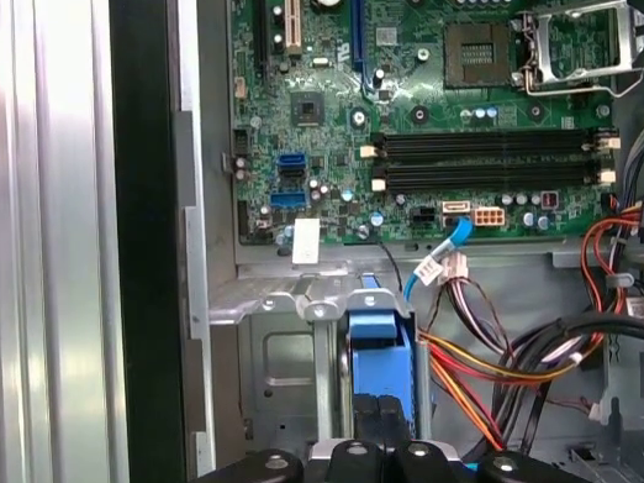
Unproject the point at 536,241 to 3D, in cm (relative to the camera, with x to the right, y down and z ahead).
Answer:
(14.3, 0.0, 31.8)

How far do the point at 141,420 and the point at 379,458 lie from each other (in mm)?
88

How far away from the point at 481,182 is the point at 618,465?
205 mm

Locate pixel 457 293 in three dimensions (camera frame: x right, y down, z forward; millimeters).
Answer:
(85, 32, 303)

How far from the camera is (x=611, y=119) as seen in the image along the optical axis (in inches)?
11.86

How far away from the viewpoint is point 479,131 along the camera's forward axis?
0.30m

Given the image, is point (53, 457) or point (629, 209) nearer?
point (629, 209)

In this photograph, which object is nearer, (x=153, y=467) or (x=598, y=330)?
(x=153, y=467)

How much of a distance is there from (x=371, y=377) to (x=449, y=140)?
18.1 cm

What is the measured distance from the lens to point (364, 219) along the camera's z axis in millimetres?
312

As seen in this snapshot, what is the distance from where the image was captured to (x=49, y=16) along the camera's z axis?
333mm

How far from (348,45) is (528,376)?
0.735 feet

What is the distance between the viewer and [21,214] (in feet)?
1.12

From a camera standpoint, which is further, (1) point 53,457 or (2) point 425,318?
(1) point 53,457

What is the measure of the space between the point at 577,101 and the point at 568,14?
0.05m

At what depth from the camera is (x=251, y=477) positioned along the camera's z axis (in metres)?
0.10

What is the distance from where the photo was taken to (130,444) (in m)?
0.16

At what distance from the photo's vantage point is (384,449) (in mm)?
122

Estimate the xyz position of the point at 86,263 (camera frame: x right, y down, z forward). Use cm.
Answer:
(-16.1, 1.5, 34.1)

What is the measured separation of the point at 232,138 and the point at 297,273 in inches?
3.76

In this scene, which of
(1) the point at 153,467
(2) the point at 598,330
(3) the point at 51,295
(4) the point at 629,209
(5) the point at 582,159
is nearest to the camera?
(1) the point at 153,467

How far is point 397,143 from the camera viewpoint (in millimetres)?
303

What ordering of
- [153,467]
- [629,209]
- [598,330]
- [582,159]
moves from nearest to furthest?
[153,467], [598,330], [629,209], [582,159]
